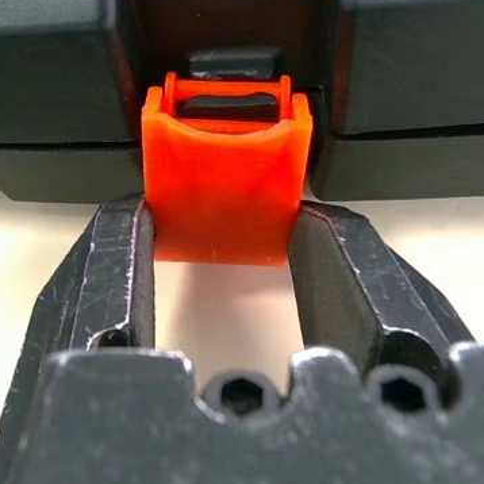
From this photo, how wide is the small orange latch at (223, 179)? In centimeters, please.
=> 2.7
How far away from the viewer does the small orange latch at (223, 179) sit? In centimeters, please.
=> 9.1
